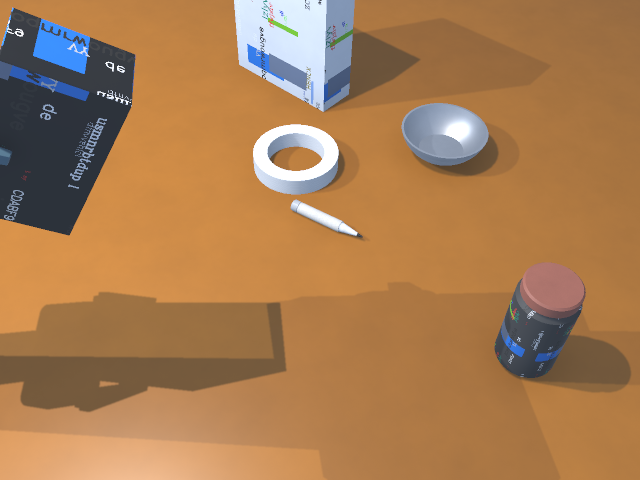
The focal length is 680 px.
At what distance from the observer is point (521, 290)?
0.65 metres

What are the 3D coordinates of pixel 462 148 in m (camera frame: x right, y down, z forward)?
(0.198, -0.127, 0.948)

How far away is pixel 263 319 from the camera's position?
29.75 inches

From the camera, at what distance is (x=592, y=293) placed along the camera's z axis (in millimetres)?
789

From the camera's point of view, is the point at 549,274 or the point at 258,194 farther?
the point at 258,194

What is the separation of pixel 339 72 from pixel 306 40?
71 millimetres

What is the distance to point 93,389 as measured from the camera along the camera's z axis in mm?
694

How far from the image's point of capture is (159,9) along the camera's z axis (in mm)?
1183

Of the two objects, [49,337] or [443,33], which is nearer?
[49,337]

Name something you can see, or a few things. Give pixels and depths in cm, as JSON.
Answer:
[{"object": "jar", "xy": [539, 319], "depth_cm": 63.7}]

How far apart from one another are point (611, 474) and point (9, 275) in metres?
0.68

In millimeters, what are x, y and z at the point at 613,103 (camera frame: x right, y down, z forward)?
(443, -206, 1030)

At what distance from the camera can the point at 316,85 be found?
3.208ft

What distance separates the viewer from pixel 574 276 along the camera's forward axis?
64.8 cm

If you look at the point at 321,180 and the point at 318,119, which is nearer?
the point at 321,180

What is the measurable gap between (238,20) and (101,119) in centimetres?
56.4

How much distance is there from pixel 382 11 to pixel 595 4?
386mm

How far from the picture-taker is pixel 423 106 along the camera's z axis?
0.95 m
